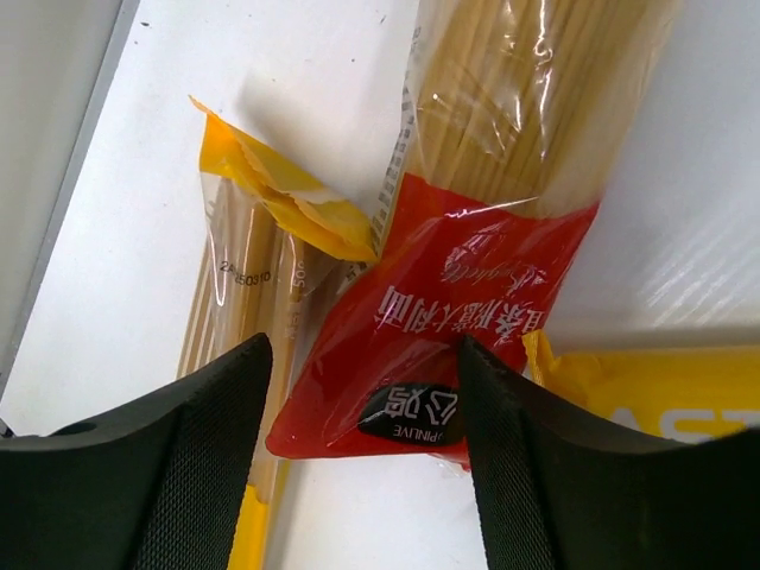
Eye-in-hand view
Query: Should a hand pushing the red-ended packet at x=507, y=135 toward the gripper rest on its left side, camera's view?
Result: no
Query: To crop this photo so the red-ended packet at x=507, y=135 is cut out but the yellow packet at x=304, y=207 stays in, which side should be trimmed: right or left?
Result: right
